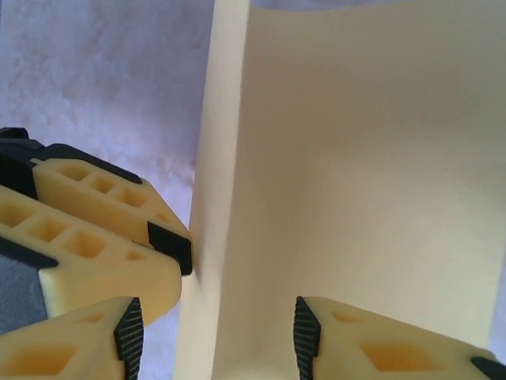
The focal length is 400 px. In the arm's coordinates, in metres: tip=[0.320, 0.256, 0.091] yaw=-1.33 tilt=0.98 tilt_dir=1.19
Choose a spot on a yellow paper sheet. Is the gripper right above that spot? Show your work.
Yellow paper sheet: pixel (361, 146)
Going straight down, the gripper lands at: (387, 268)
Offset right in the image ≈ -0.008 m
Offset up in the image ≈ 0.045 m
Image right, in the arm's axes = (cos(yaw), sin(yaw)) = (cos(-1.33), sin(-1.33)) = (0.238, -0.971)
Image up, in the arm's axes = (-sin(yaw), cos(yaw)) = (0.971, 0.238)
Move = offset right · image right + offset up · image up = -0.008 · (0.238, -0.971) + 0.045 · (0.971, 0.238) = (0.042, 0.018) m
Goal = tip + move = (0.320, 0.256) + (0.042, 0.018) = (0.362, 0.274) m
Length of the move = √(0.042² + 0.018²) = 0.046 m
Lined up (within 0.02 m)? 0.046 ≥ 0.02, so no
